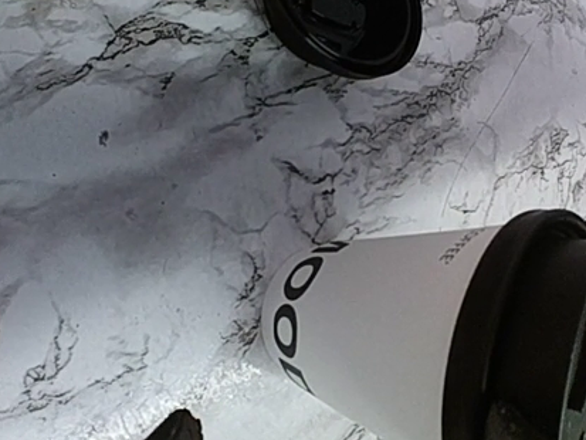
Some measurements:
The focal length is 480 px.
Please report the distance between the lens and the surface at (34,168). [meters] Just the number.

0.143

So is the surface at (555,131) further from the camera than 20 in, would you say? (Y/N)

N.

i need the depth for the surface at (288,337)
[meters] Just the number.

0.165

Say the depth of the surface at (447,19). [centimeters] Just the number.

26.0

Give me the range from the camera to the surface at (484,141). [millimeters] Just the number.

278

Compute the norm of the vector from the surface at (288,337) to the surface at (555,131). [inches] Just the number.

11.6

